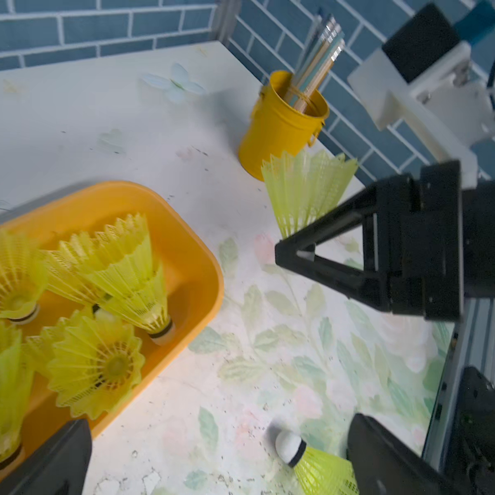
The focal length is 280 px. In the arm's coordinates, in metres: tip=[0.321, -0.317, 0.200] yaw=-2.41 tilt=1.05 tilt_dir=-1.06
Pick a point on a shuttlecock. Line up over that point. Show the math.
Shuttlecock: pixel (306, 181)
Where the gripper would land: (142, 434)
Gap right in the picture: about 0.070 m
Gap up in the picture: about 0.142 m
Picture right, in the arm's axes = (cos(yaw), sin(yaw)) = (cos(-2.41), sin(-2.41)) = (-0.744, -0.668)
Picture up, in the arm's axes = (-sin(yaw), cos(yaw)) = (0.668, -0.744)
Move = gap right * picture right + gap up * picture up = 0.070 * (-0.744, -0.668) + 0.142 * (0.668, -0.744) = (0.043, -0.152) m
Target = tip + move = (0.321, -0.317) + (0.043, -0.152) = (0.364, -0.469) m
Length of the move = sqrt(0.043^2 + (-0.152)^2) = 0.158 m
Lined up to begin with (within 0.02 m)? 0.158 >= 0.02, so no
